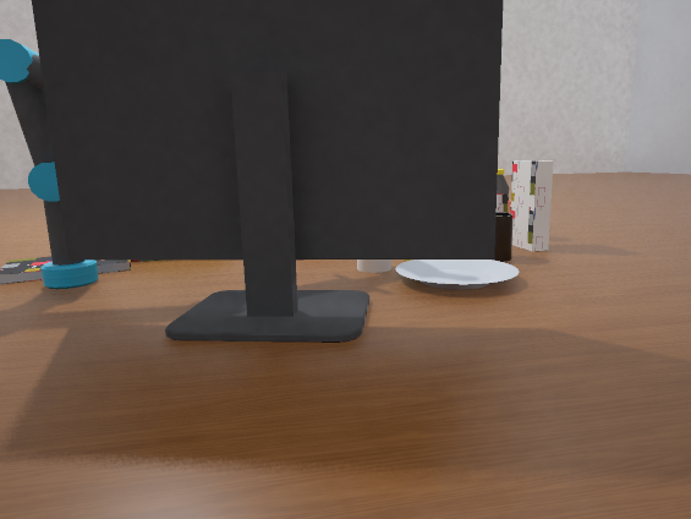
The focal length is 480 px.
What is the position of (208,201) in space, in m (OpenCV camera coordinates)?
(-0.161, -0.069, 0.567)

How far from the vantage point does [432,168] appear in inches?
20.78

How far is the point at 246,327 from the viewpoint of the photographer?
1.724 feet

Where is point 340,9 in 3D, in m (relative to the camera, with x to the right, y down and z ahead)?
(-0.005, -0.267, 0.505)

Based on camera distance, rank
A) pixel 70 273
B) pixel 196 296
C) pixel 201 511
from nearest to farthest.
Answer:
1. pixel 201 511
2. pixel 196 296
3. pixel 70 273

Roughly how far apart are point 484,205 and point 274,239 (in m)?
0.240

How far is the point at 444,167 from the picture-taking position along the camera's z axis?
526 millimetres

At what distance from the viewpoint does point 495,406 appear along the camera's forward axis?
0.361 meters

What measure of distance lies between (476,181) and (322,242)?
18.9 cm

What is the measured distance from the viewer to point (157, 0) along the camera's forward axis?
1.725 feet

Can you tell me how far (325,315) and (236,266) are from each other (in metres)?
0.370

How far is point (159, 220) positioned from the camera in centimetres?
57.9

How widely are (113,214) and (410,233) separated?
14.08 inches

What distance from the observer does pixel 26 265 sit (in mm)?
860

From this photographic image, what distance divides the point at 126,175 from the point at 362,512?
474 mm

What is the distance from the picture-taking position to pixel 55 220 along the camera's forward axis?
74.3 centimetres

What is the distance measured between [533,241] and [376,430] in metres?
0.706

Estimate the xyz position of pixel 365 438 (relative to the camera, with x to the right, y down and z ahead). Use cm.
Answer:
(1.4, 12.3, 32.8)

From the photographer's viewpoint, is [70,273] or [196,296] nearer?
[196,296]

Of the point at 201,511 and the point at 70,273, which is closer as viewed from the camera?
the point at 201,511

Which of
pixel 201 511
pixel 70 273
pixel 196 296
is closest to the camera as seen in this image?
pixel 201 511

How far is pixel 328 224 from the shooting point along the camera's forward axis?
1.822 ft
